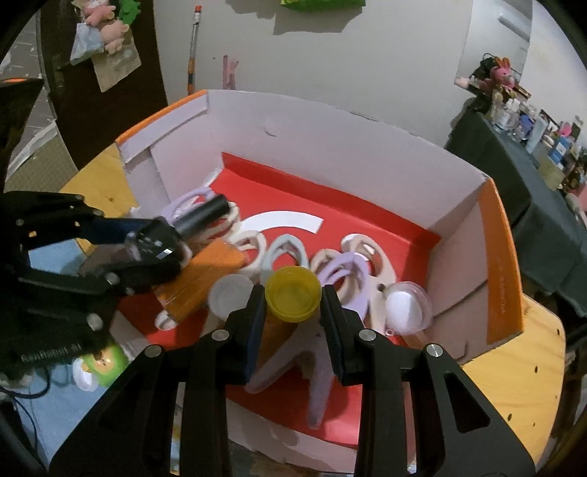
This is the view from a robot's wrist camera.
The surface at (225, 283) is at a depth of 0.14 meters.
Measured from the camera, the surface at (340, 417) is 0.11 meters away.
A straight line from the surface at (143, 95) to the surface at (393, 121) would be 1.55 meters long.
